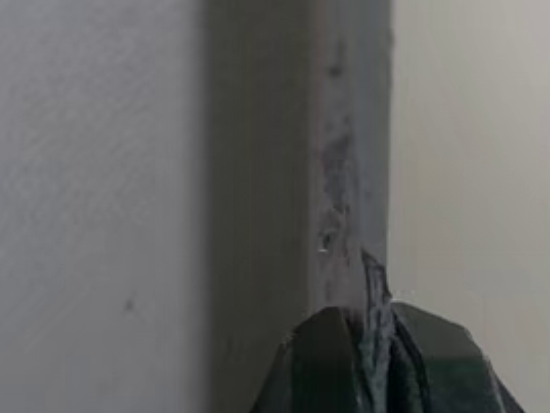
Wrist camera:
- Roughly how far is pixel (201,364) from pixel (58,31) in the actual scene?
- 0.052 metres.
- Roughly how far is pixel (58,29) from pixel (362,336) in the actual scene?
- 0.067 metres.
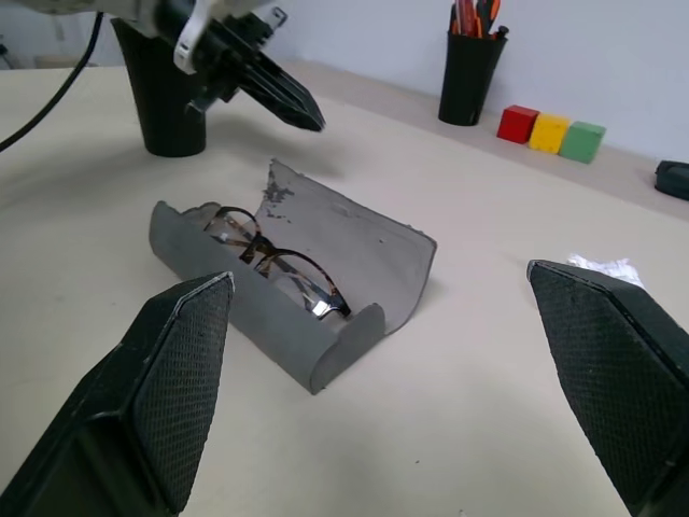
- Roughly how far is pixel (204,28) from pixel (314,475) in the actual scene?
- 0.298 metres.
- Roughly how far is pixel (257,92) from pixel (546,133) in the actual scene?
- 0.396 metres.
